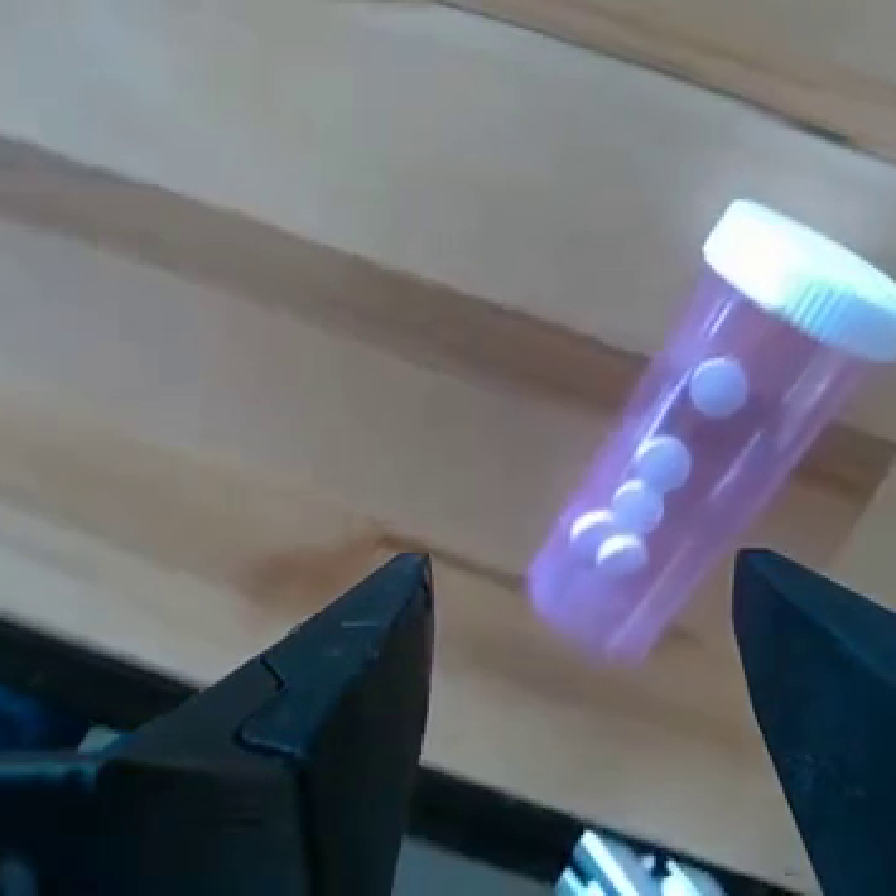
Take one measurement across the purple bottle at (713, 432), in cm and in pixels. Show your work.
Real span ~ 7.3 cm
Edges: (574, 642), (839, 245)
Apparent span = sqrt((839 - 574)**2 + (642 - 245)**2) = 477 px
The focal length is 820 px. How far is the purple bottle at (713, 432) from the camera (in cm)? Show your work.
Depth = focal length * real span / apparent span = 820 * 7.3 / 477 = 12.5 cm
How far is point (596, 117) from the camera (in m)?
0.11
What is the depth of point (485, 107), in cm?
10.9
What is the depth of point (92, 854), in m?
0.04
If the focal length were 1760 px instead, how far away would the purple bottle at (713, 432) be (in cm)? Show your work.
Depth = focal length * real span / apparent span = 1760 * 7.3 / 477 = 26.9 cm
